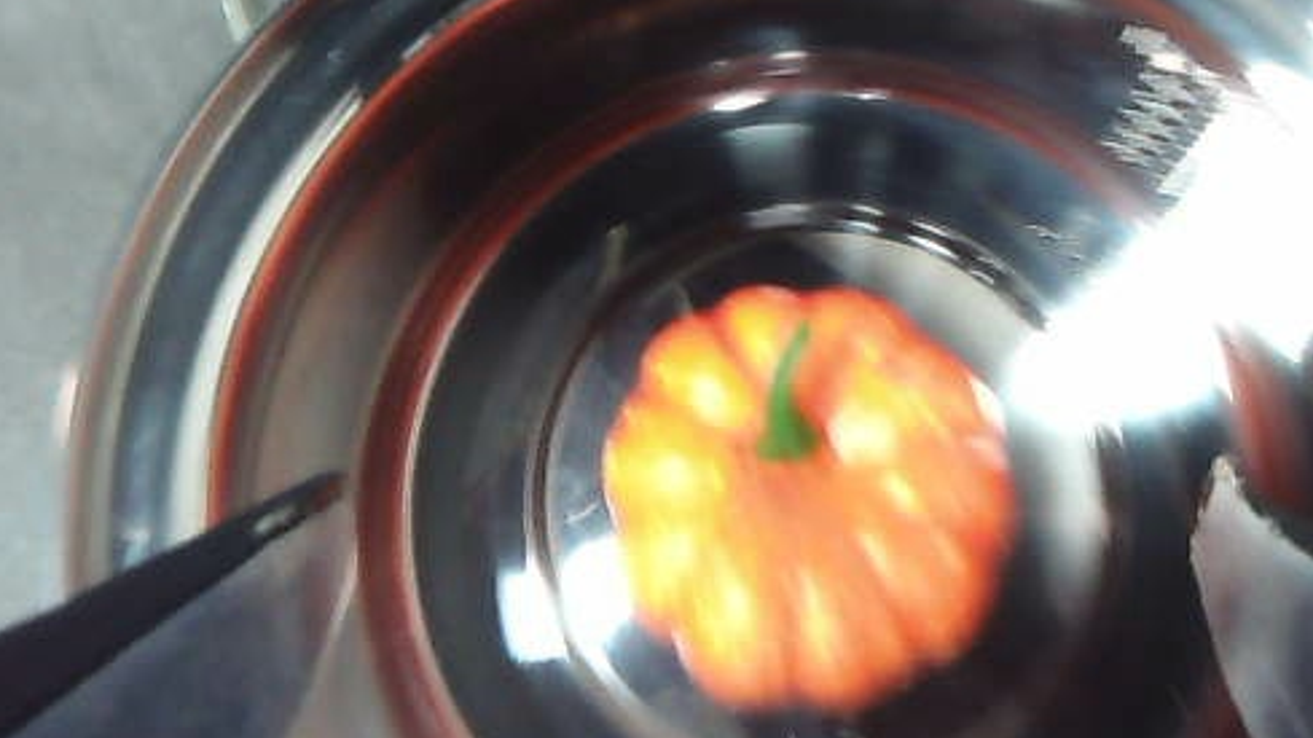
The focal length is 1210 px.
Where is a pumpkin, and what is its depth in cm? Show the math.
Position in the image: (806, 484)
Edge pixels: (761, 287), (864, 706)
Span in the image = √((864 − 761)² + (706 − 287)²) = 431 px
Actual span ≈ 7.7 cm
Depth = focal length × actual span / span in the image = 1210 × 7.7 / 431 = 21.6 cm
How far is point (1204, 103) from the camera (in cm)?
22.6
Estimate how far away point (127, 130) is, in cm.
35.5
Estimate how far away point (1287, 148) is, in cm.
21.6
